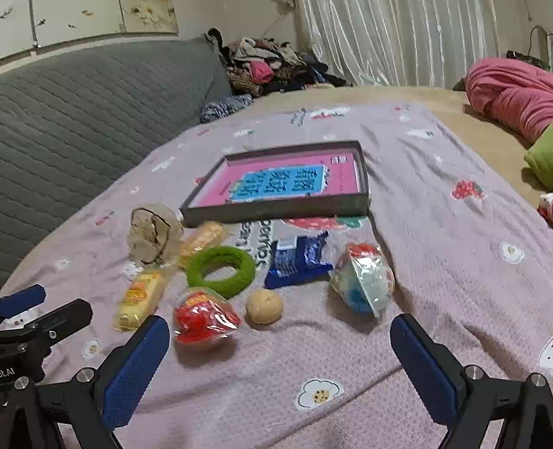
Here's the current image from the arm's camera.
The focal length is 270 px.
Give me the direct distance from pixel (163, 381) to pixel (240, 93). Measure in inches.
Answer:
The distance is about 76.3 inches.
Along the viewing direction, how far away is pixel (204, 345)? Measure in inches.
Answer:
About 7.5 inches from the camera.
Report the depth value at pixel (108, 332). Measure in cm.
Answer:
Looks like 24.7 centimetres.
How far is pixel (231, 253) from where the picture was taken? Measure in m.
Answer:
0.310 metres from the camera.
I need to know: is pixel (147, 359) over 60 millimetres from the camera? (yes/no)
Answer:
yes
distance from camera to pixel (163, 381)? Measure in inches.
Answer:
Estimated at 7.4 inches.
